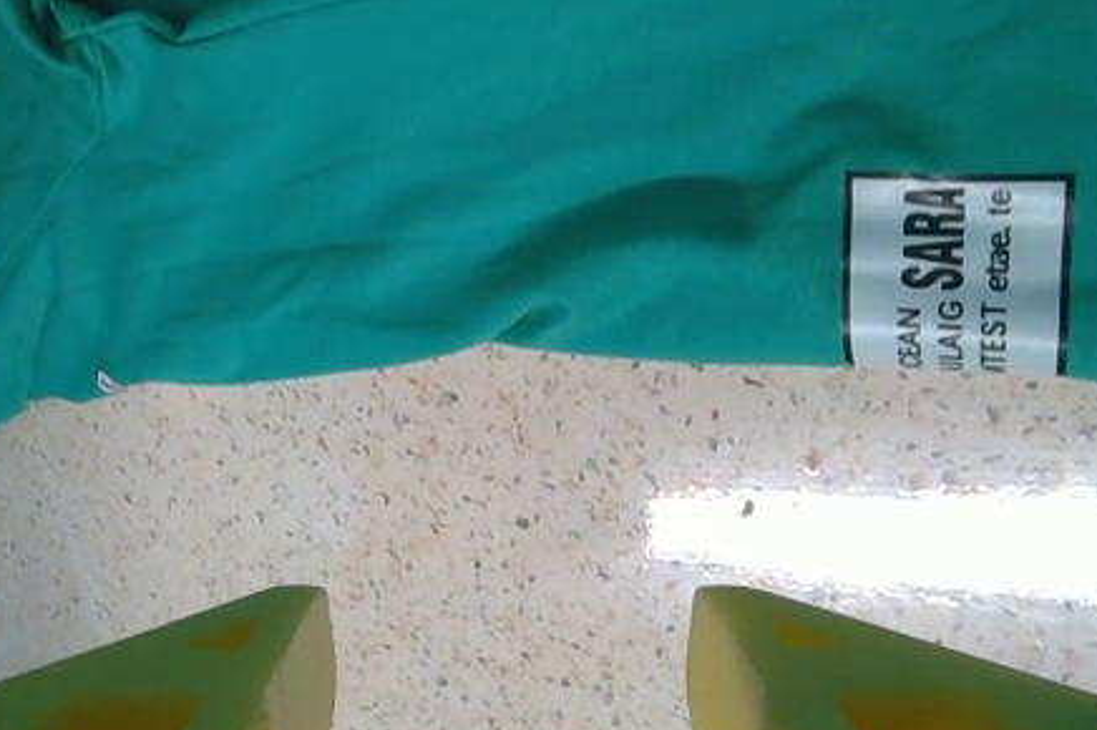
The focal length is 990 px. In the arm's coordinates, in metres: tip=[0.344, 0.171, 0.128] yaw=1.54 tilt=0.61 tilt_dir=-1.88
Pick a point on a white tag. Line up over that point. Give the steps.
White tag: at (959, 270)
Where the gripper would land: (832, 310)
Offset right in the image ≈ 0.019 m
Offset up in the image ≈ 0.010 m
Image right, in the arm's axes = (cos(yaw), sin(yaw)) = (cos(1.54), sin(1.54)) = (0.031, 1.000)
Image up, in the arm's axes = (-sin(yaw), cos(yaw)) = (-1.000, 0.031)
Move = offset right · image right + offset up · image up = 0.019 · (0.031, 1.000) + 0.010 · (-1.000, 0.031) = (-0.009, 0.019) m
Goal = tip + move = (0.344, 0.171) + (-0.009, 0.019) = (0.335, 0.190) m
Length of the move = √((-0.009)² + 0.019²) = 0.021 m
Already lined up (within 0.02 m)? 0.021 ≥ 0.02, so no
